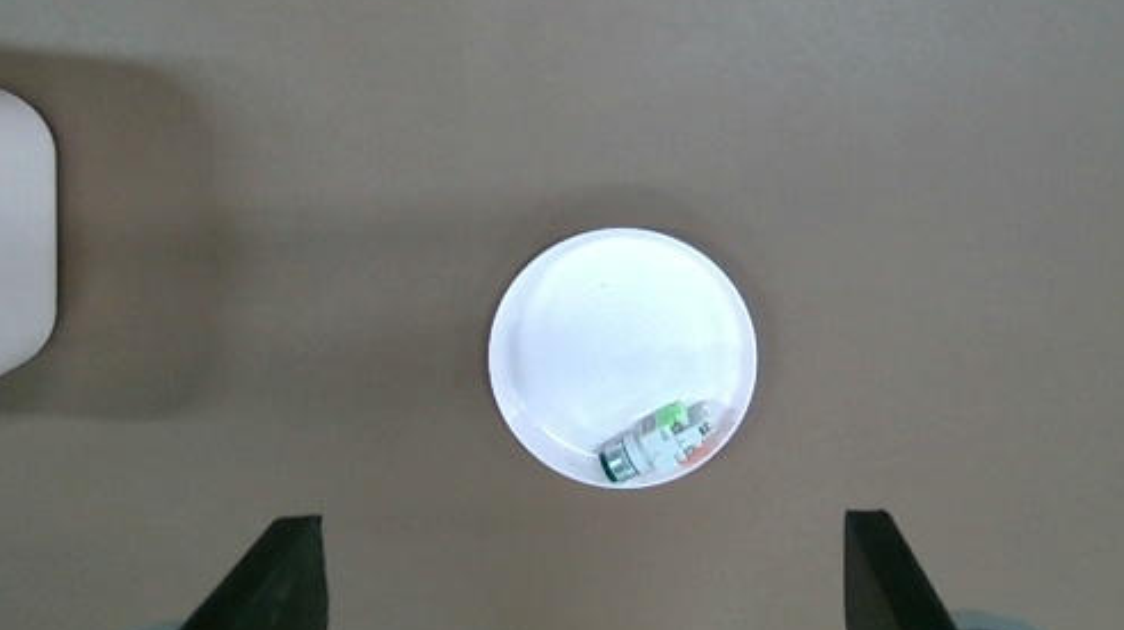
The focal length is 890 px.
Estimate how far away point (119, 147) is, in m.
0.613
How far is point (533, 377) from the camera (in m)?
0.624
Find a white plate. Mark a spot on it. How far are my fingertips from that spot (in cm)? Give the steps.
Where the fingertips would meet: at (584, 530), depth ≈ 16.4 cm
White plate: at (620, 325), depth ≈ 62.0 cm
Forward = object depth - fingertip depth = 62.0 - 16.4 = 45.6 cm
Right of the fingertips ≈ -0.5 cm
Down from the fingertips ≈ 2.2 cm
Straight-line distance = sqrt(forward^2 + right^2 + down^2) = sqrt(45.6^2 + (-0.5)^2 + 2.2^2) = 45.7 cm
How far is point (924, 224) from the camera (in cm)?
61.1
